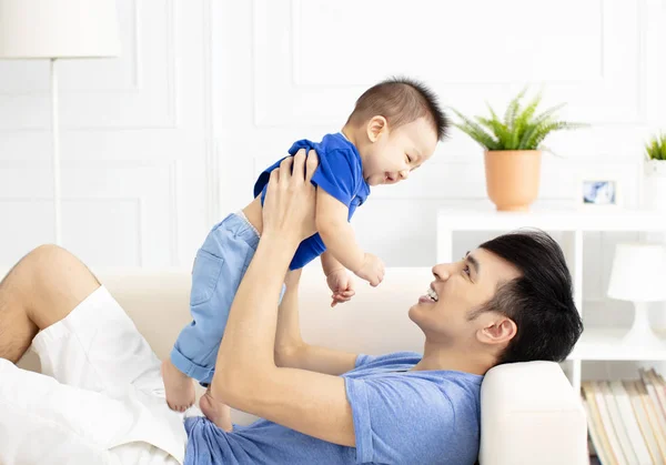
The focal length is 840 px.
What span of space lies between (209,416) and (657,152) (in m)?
1.99

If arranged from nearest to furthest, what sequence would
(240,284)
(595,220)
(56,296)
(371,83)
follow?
(240,284)
(56,296)
(595,220)
(371,83)

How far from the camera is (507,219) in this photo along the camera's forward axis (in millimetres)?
2844

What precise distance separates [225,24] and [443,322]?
2.18 metres

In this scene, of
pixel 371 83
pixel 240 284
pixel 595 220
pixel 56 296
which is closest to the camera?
pixel 240 284

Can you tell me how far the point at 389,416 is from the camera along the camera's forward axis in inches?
56.0

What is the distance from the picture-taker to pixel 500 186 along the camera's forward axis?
298 centimetres

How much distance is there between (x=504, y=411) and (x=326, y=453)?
0.35m

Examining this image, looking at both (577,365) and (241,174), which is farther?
(241,174)

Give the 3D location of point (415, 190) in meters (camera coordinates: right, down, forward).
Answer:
(0.33, -0.17, 3.40)

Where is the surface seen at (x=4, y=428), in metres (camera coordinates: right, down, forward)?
(-0.59, 0.35, 1.51)

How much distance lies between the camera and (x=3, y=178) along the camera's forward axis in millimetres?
3551

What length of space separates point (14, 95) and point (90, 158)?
416mm

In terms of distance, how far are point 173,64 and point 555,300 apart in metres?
2.30

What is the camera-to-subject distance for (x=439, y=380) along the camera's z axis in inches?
60.3

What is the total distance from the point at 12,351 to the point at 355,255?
2.71 ft

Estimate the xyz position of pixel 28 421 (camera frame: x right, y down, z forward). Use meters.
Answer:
(-0.55, 0.34, 1.51)

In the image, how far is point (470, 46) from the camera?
335 centimetres

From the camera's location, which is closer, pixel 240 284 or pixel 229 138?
pixel 240 284

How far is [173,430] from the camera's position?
1644 millimetres

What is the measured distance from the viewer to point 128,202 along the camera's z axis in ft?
11.5

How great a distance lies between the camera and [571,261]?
3059mm

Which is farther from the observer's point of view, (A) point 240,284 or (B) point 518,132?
(B) point 518,132
